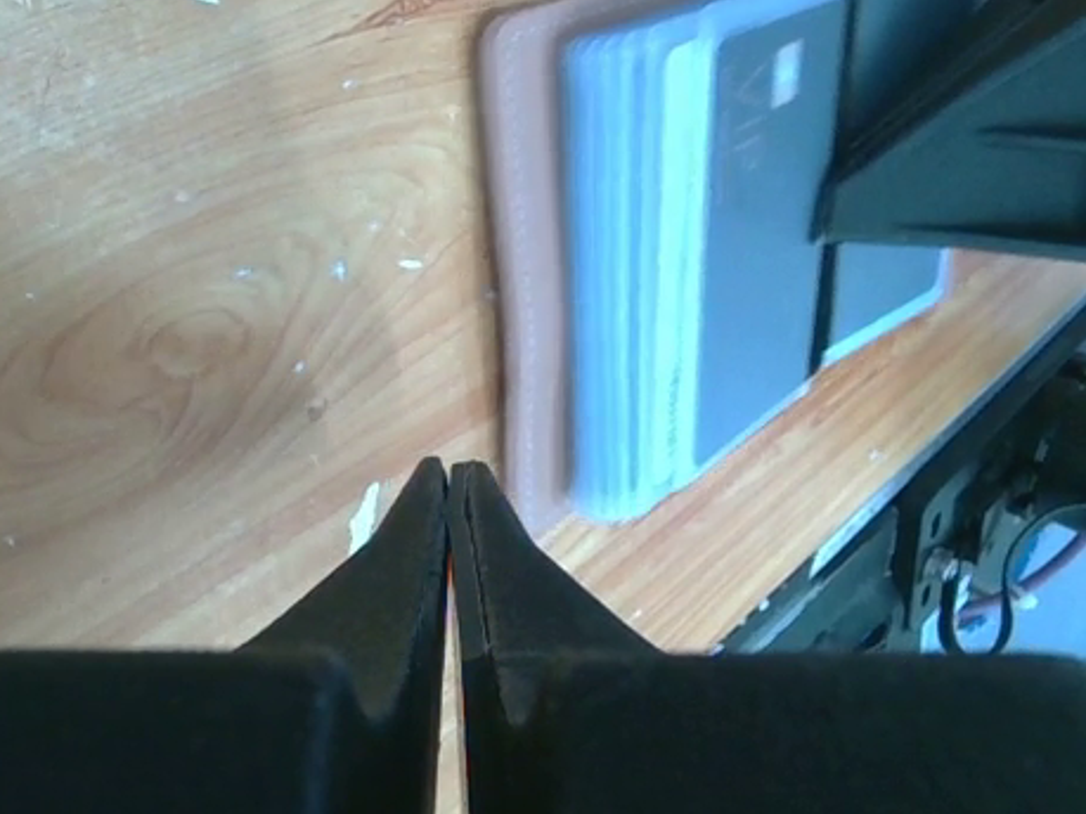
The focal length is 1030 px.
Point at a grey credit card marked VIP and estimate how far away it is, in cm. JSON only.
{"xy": [779, 57], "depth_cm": 19.1}
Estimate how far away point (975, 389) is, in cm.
36.1
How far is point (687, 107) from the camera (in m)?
0.173
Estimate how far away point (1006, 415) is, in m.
0.372
